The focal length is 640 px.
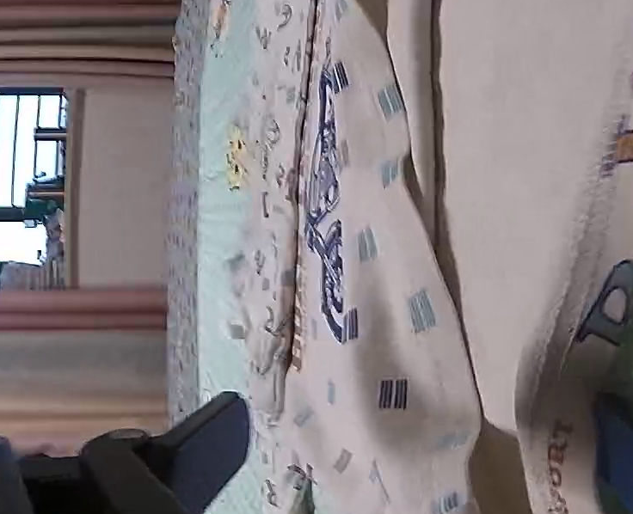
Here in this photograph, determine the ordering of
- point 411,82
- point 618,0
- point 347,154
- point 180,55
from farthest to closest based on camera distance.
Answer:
point 180,55
point 347,154
point 411,82
point 618,0

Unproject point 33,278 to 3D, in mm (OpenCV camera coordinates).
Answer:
(-1241, 95, 2608)

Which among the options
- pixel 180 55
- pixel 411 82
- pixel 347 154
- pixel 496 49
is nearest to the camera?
pixel 496 49

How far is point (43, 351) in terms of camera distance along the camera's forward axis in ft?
7.837

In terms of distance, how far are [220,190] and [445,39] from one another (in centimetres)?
57.6

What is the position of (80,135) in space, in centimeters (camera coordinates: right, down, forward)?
(-100.1, -49.8, 253.8)

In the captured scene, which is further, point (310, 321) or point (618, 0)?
point (310, 321)

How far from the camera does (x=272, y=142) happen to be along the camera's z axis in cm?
46.1

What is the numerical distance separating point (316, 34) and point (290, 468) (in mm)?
272

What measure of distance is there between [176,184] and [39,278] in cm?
142.5

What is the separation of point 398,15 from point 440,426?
160 millimetres

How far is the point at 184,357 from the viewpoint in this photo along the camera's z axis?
133.8 centimetres

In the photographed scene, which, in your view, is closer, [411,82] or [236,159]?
[411,82]

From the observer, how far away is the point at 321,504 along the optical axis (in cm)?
36.4

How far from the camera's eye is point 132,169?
260.1 cm

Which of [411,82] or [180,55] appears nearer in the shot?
[411,82]

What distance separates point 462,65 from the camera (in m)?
0.208

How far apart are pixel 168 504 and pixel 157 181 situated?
8.694 feet

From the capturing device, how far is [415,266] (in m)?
0.226

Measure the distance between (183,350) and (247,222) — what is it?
85.5 centimetres

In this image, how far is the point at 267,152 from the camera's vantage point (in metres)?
0.478

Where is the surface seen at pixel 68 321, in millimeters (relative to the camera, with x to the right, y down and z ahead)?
(-1001, 252, 2437)

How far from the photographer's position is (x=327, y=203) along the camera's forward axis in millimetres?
340
